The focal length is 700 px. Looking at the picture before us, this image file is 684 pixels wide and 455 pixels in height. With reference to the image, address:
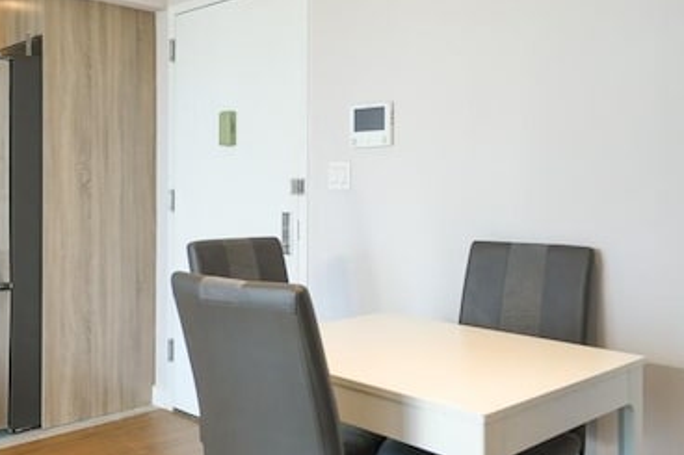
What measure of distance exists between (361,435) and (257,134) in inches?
63.6

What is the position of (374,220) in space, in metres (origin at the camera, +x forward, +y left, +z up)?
(2.84, -0.12, 0.03)

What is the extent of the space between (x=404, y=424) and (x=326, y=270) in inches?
61.5

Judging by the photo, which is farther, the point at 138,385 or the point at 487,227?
the point at 138,385

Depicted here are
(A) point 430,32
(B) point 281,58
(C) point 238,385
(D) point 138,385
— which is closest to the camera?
(C) point 238,385

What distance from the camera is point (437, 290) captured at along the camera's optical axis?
2647mm

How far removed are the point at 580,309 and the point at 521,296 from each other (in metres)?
0.18

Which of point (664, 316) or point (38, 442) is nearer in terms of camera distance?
point (664, 316)

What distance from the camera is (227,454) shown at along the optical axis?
1.50 metres

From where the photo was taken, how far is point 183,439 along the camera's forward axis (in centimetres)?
335

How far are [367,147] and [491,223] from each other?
24.5 inches

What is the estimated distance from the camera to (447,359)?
1.82m

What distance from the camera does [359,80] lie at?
286cm

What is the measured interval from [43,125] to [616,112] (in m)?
2.56

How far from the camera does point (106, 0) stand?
3.51m

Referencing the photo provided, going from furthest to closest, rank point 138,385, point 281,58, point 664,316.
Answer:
point 138,385, point 281,58, point 664,316

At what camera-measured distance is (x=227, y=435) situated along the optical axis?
1.48m

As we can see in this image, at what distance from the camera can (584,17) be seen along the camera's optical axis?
7.40 ft

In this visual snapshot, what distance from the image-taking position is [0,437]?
128 inches

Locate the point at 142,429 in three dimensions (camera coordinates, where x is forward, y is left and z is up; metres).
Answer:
(3.46, 1.01, -1.02)

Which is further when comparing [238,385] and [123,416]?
[123,416]

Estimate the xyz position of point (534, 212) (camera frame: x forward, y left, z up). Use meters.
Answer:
(2.39, -0.63, 0.05)

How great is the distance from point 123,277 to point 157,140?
784mm
